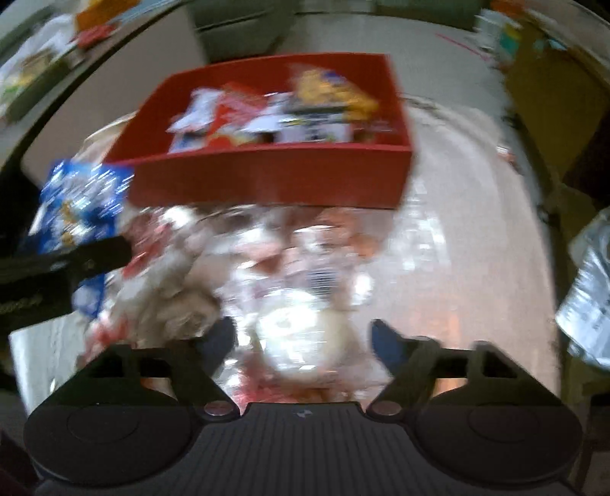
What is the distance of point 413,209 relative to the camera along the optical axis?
228mm

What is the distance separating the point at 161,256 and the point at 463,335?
0.842 feet

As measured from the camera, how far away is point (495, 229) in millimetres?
211

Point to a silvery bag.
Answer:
(587, 290)

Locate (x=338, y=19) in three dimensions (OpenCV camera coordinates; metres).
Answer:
(0.183, -1.275, 1.109)

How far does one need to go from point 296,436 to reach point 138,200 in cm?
27.4

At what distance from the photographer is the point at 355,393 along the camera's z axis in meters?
0.17

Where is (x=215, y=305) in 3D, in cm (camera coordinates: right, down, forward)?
(-6.7, 3.5, 20.8)

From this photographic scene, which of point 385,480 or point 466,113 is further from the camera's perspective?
point 466,113

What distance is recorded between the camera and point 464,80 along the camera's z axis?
75.0cm

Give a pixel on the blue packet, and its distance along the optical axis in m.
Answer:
(80, 202), 0.120 m

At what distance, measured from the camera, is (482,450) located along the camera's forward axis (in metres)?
0.04

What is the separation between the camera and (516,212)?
0.710 feet

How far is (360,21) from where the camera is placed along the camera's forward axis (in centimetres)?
107.2

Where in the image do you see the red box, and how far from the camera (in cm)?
(267,176), 20.7 cm

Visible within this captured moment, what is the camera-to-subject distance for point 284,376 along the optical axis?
182 mm

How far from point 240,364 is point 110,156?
22.6cm

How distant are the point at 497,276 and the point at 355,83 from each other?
0.26 meters

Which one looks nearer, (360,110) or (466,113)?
(360,110)

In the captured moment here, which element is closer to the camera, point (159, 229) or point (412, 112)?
point (159, 229)

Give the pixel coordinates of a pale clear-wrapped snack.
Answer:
(301, 328)
